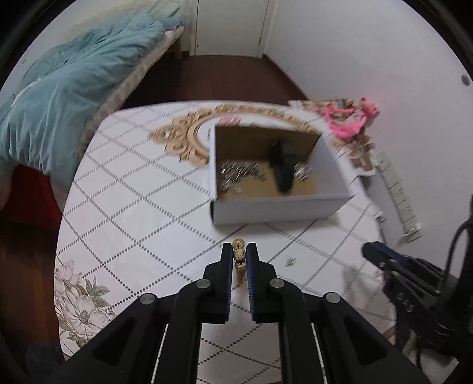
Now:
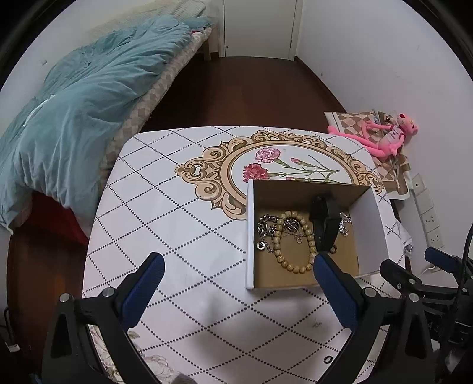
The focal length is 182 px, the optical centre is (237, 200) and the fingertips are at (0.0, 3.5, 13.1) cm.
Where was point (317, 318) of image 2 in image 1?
[290, 256]
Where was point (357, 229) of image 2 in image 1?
[316, 177]
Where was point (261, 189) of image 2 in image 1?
[222, 137]
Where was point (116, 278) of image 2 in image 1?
[89, 232]
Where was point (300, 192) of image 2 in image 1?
[259, 142]
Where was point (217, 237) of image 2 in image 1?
[184, 183]
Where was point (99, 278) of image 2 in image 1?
[72, 235]
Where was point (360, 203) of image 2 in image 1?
[315, 151]
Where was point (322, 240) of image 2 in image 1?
[281, 178]
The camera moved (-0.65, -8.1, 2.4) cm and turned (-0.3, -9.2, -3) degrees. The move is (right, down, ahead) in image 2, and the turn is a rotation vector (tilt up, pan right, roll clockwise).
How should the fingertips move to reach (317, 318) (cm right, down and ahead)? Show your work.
Match in image 1: (290, 256)
Lens distortion: too large to triangulate
Estimated depth ≈ 19.0 cm
Right of the camera ≈ 10.7 cm
Down from the camera ≈ 15.9 cm
From the fingertips = (right, down, depth) - fingertips = (10.7, 15.9, 19.0) - (0.0, 3.5, 13.1) = (10.7, 12.4, 5.9) cm
Between the fingers? no
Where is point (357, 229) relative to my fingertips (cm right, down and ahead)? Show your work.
Match in image 1: (316, 177)
Lens distortion: too large to triangulate
Estimated depth ≈ 23.6 cm
Right of the camera ≈ 18.6 cm
Down from the camera ≈ 4.5 cm
From the fingertips = (right, down, depth) - fingertips = (18.6, 4.5, 23.6) - (0.0, 3.5, 13.1) = (18.6, 1.0, 10.5) cm
Between the fingers? no
